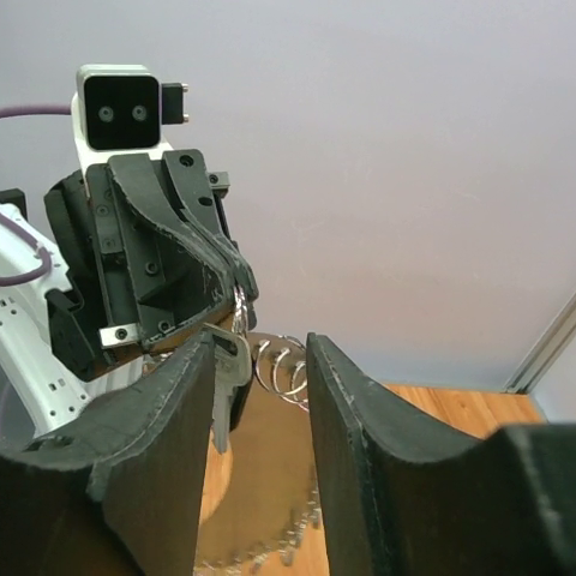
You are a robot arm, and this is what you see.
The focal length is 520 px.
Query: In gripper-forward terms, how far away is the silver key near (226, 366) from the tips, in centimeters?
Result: 1.3 centimeters
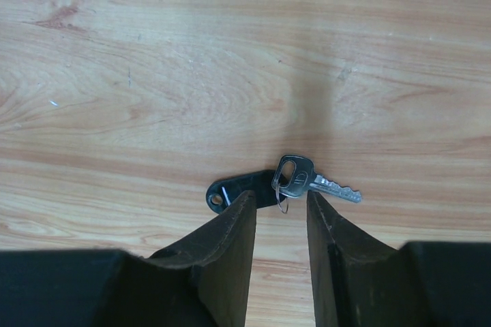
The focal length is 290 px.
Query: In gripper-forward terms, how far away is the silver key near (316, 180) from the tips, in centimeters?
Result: 1.7 centimeters
